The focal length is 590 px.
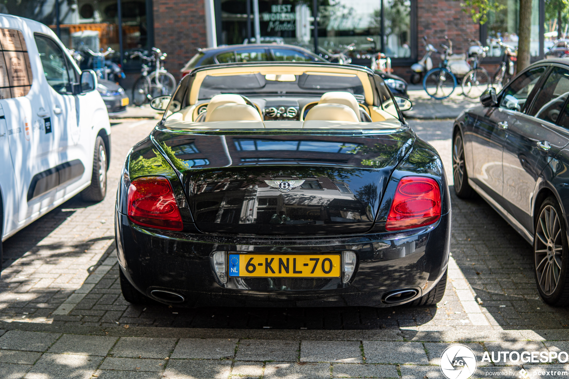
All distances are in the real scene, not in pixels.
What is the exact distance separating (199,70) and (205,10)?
8.25 meters

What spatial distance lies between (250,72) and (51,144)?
178cm

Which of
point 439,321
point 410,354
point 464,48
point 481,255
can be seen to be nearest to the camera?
point 410,354

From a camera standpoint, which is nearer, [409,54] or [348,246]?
[348,246]

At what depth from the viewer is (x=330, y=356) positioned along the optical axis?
2.75 meters

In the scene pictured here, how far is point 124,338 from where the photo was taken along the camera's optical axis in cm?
296

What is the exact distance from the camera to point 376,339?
297 centimetres

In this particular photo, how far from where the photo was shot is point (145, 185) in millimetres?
3004

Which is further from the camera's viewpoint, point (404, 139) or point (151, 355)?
point (404, 139)

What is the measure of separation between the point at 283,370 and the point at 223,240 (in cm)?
67

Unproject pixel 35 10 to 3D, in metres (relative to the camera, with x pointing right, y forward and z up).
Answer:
(-7.71, 18.19, 5.55)

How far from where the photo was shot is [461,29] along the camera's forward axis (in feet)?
56.7

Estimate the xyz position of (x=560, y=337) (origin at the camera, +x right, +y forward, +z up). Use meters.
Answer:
(1.38, 2.94, -0.74)

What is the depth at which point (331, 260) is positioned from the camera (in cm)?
283

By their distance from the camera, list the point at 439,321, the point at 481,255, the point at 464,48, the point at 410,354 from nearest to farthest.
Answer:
the point at 410,354 → the point at 439,321 → the point at 481,255 → the point at 464,48

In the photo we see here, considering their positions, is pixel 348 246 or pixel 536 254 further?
pixel 536 254

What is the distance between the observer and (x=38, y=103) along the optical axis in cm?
472

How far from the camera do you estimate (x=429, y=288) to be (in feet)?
10.1

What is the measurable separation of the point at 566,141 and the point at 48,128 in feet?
12.8

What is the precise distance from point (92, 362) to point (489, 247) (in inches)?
127

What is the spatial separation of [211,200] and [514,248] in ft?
9.36

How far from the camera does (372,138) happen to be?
10.7 ft

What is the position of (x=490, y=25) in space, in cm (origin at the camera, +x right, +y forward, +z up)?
(616, 1759, 490)
